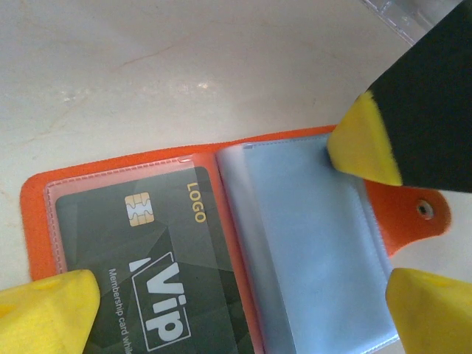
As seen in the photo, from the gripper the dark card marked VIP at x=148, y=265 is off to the left.
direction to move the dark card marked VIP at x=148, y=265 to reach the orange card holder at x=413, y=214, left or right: right
